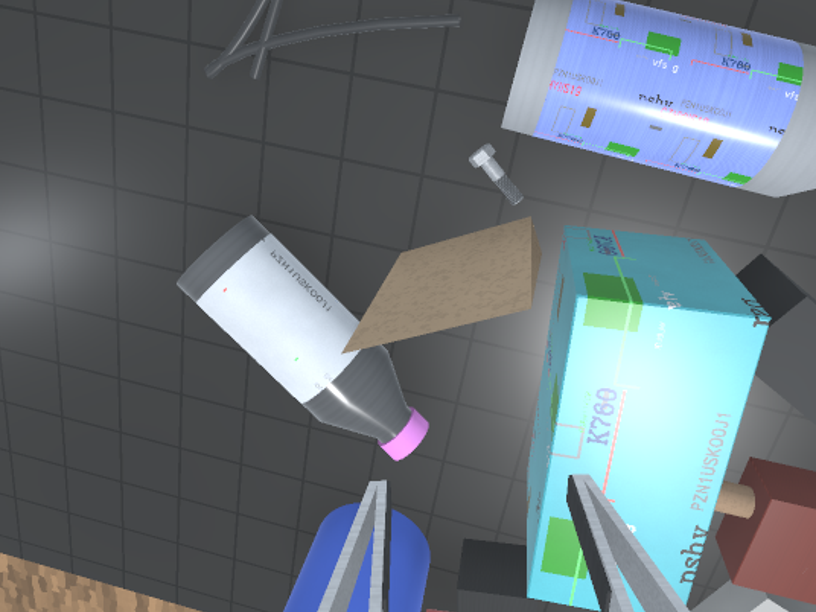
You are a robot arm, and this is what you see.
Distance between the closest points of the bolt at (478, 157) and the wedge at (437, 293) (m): 0.011 m
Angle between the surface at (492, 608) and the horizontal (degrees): 0 deg
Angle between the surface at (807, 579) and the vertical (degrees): 90 deg
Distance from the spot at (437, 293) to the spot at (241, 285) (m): 0.114 m
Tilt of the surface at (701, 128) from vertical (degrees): 74 deg
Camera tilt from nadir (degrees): 27 deg
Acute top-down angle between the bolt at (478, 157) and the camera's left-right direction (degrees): 49 deg
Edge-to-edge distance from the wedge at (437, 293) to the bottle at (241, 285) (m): 0.034 m
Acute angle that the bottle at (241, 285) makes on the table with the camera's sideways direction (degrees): 45 deg
